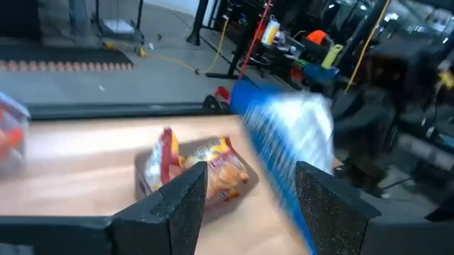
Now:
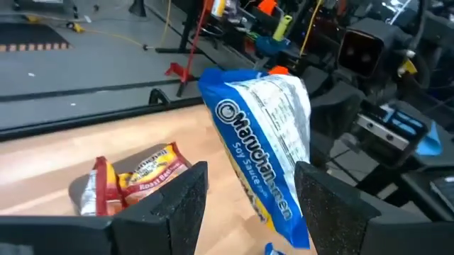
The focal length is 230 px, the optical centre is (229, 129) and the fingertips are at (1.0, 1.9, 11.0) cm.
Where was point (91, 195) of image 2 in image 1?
[156, 160]
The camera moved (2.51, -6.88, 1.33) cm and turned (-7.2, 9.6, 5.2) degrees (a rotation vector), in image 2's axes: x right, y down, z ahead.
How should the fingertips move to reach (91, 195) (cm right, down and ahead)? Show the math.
In image 1: (156, 160)
Lens distortion: small
Corrected for the turn = (156, 160) rotated by (7.2, -9.6, -5.2) degrees = (114, 141)
Shift in y = 141 - 195 = -54 px
Pixels from centre = 141 - 129 = 12 px
Depth = (focal length * move down - pixels from centre * move ahead) / shift = (230 * (-6.88) - 12 * 1.33) / (-54) = (-1582.4 - 15.96) / (-54) = -1598.36 / (-54) = 29.6 cm
Right of the camera = (x - centre x) * depth / focal length = (91 - 229) * 29.6 / 230 = -17.8 cm
Down from the camera = (y - centre y) * depth / focal length = (195 - 129) * 29.6 / 230 = 8.5 cm
Offset = (right, down, depth) - fingertips = (-17.8, 8.5, 29.6) - (1.0, 1.9, 11.0) = (-18.8, 6.6, 18.6) cm
If I closed now, would that point be between the fingertips? no
